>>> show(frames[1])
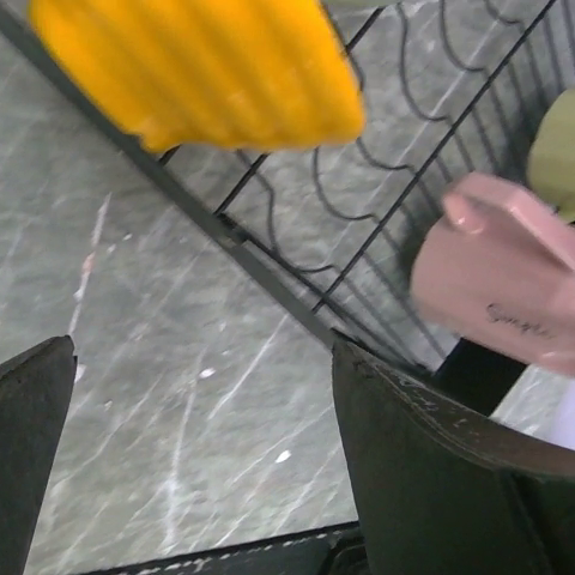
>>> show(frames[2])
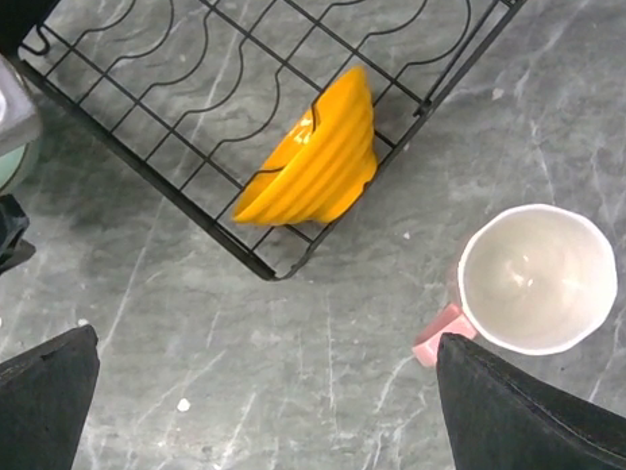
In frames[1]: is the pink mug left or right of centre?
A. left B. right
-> B.
